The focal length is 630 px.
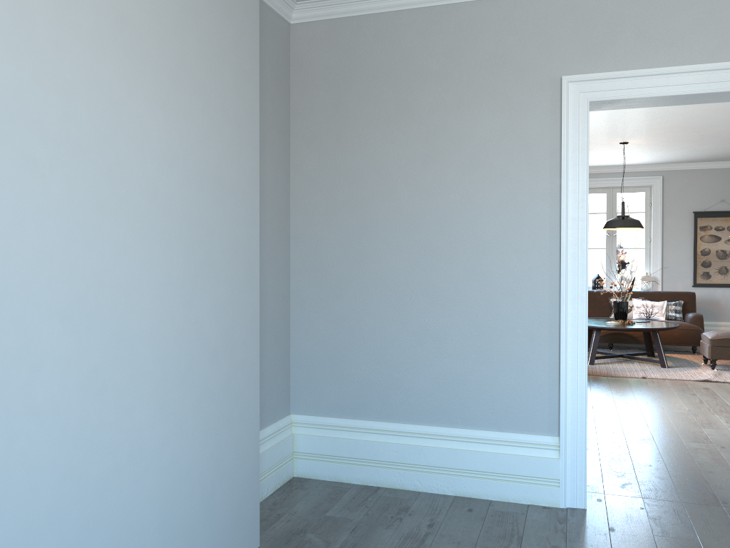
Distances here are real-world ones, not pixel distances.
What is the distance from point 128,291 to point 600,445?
139 inches

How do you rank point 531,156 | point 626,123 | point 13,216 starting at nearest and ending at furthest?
1. point 13,216
2. point 531,156
3. point 626,123

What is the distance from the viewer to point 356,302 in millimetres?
3612

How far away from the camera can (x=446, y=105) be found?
3.43m

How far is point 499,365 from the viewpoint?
11.0ft

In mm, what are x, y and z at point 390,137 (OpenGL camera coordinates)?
(141, 740, -3534)

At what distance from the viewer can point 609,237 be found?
9.95 m

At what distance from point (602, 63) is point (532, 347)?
1488mm

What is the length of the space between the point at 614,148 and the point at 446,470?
20.4 feet

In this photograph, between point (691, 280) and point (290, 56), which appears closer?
point (290, 56)

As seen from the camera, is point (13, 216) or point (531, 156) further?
point (531, 156)

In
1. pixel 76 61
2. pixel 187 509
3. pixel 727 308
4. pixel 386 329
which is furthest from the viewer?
pixel 727 308

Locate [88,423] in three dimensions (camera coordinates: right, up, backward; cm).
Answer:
(-79, -44, -181)

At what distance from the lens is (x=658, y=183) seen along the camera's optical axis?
9677 mm

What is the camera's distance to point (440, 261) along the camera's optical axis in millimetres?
3454

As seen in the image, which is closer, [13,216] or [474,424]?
[13,216]

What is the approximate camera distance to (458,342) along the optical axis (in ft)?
11.3

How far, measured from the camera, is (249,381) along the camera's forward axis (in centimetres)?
270

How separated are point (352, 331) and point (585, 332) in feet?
4.14

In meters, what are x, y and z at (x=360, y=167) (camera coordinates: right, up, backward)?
(-0.03, 0.58, -3.59)

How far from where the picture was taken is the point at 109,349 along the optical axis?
6.18 feet

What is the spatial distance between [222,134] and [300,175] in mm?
1240

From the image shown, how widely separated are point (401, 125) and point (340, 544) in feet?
7.11
